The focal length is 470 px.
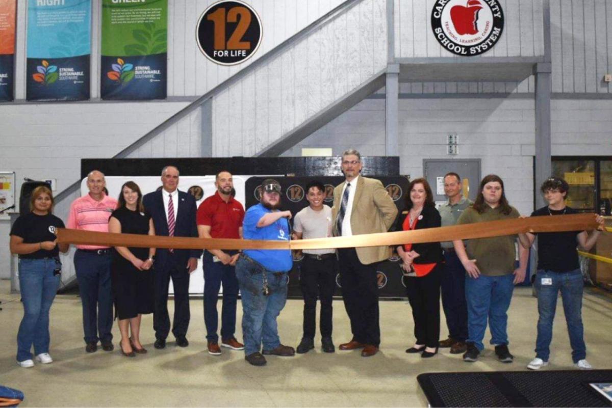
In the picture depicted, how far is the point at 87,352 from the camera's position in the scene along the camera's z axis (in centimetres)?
425

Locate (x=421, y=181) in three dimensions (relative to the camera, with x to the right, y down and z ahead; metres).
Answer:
(1.01, -0.20, 4.12)

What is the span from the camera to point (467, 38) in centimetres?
718

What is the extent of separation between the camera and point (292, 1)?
895 cm

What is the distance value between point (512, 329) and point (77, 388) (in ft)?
13.7

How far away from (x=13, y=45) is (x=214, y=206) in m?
7.53

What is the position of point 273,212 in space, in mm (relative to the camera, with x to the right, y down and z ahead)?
(-271, 71, 3875)

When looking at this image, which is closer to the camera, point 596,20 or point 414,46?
point 414,46

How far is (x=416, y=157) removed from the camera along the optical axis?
28.4 feet

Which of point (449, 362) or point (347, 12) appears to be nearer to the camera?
point (449, 362)

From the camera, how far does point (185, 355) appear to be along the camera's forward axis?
163 inches

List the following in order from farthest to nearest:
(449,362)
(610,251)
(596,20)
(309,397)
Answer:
(596,20) → (610,251) → (449,362) → (309,397)

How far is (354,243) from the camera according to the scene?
3518 mm

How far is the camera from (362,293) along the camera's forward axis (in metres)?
4.17

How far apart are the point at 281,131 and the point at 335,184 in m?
1.15

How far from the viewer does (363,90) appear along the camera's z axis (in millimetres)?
7488

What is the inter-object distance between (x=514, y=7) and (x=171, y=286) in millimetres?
6620

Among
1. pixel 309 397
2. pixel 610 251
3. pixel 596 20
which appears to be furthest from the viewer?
pixel 596 20

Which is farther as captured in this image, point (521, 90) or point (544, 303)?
point (521, 90)

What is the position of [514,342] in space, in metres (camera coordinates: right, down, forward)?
(2.02, 1.34, 4.56)

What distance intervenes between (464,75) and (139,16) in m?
6.10

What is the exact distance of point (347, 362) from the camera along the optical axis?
3953 millimetres

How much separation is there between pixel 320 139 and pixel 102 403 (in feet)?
20.8
